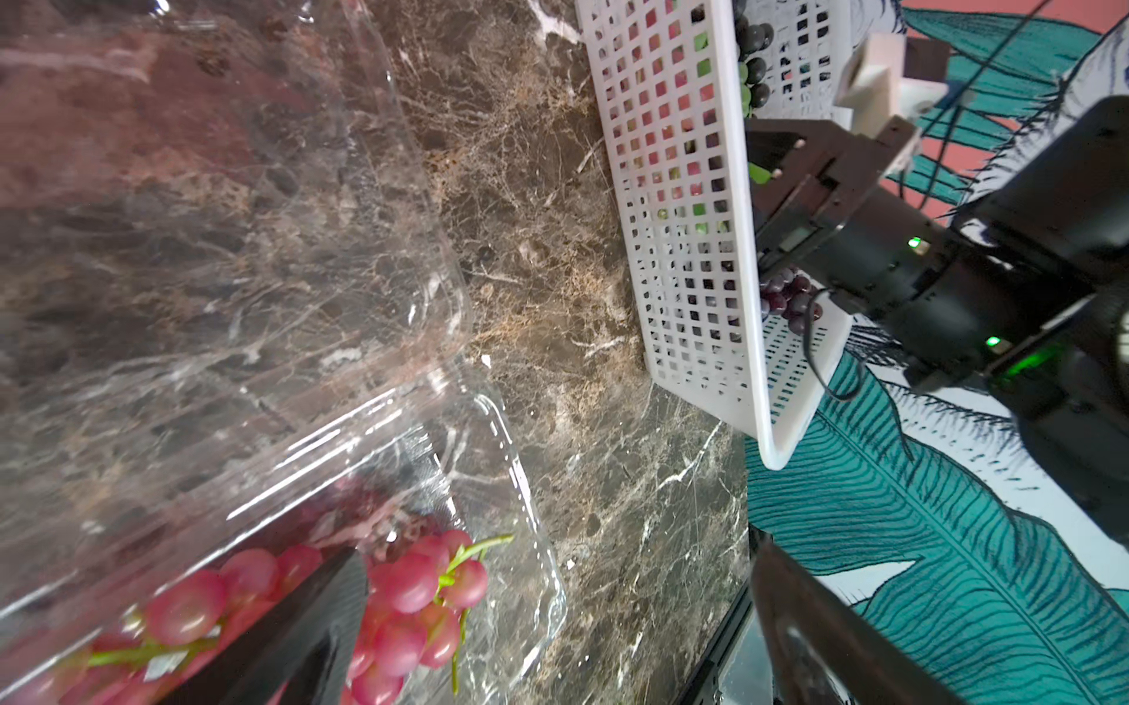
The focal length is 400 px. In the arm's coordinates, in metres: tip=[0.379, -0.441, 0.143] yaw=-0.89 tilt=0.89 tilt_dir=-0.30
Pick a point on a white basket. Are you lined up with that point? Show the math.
White basket: at (735, 368)
Where the gripper would land, going straight down: (365, 458)
Error right in the picture ≈ 0.177 m
Error up in the picture ≈ 0.031 m
Picture right, in the arm's axes = (cos(yaw), sin(yaw)) = (cos(-0.89), sin(-0.89)) = (0.629, -0.777)
Picture up, in the arm's axes = (-sin(yaw), cos(yaw)) = (0.777, 0.629)
Move = error right × picture right + error up × picture up = 0.177 × (0.629, -0.777) + 0.031 × (0.777, 0.629) = (0.135, -0.118) m
New position = tip + move = (0.379, -0.441) + (0.135, -0.118) = (0.514, -0.559) m
Distance to move = √(0.135² + (-0.118)²) = 0.179 m
Lined up (within 0.02 m)? 0.179 ≥ 0.02, so no
